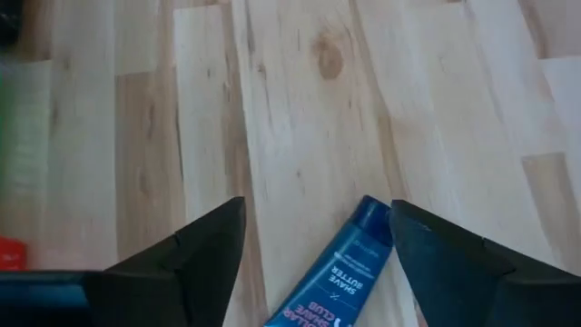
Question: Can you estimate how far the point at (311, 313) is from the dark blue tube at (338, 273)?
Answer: 2.8 cm.

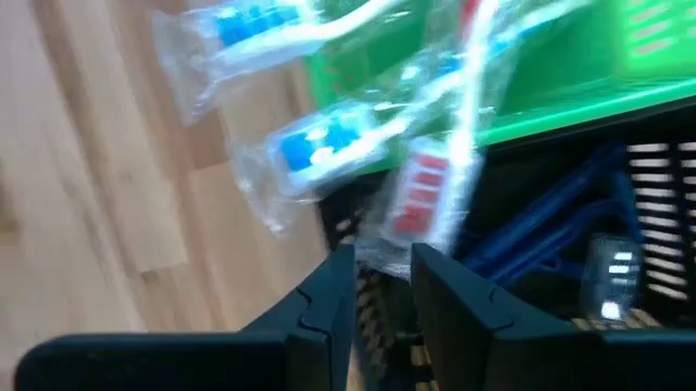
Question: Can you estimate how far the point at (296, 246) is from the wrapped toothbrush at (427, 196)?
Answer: 10.0 cm.

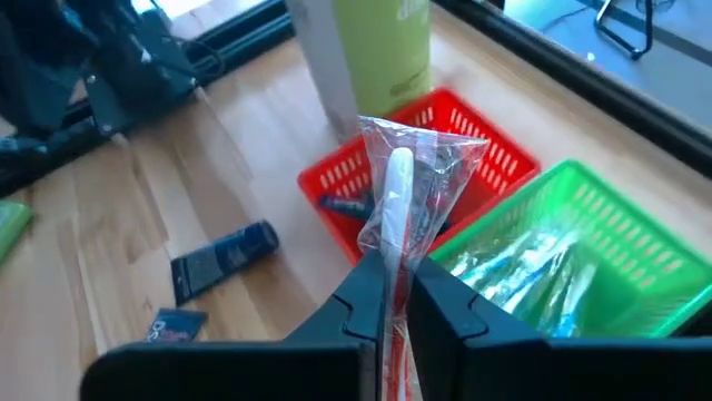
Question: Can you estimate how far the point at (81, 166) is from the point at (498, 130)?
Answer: 45.2 cm.

